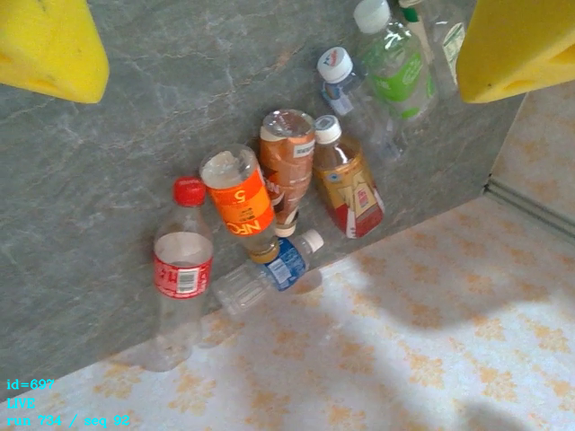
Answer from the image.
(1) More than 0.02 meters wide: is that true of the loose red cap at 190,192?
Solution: Yes
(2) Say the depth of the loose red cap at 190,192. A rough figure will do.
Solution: Roughly 0.33 meters from the viewpoint.
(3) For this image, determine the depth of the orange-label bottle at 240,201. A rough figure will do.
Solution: Around 0.35 meters.
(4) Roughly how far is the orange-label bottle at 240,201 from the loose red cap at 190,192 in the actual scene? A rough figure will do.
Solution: 0.05 meters or so.
